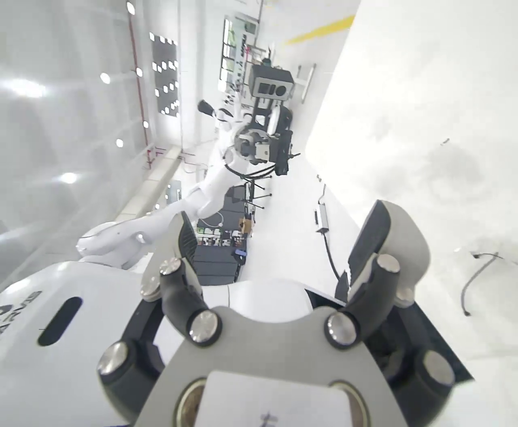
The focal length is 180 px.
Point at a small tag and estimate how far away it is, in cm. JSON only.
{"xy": [234, 399], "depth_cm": 4.6}
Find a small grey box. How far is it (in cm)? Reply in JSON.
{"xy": [267, 82], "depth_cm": 27.6}
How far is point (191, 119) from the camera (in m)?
6.68
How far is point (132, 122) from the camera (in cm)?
587.5
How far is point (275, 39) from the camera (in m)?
4.58
